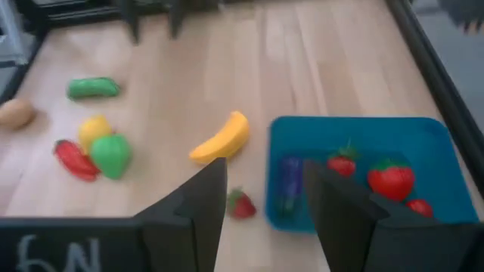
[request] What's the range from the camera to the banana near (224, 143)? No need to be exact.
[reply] About 32 centimeters.
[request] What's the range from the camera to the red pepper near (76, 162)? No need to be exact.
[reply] About 35 centimeters.
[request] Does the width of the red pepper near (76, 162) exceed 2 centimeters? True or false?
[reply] True.
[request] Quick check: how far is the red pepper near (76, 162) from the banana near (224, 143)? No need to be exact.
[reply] About 22 centimeters.
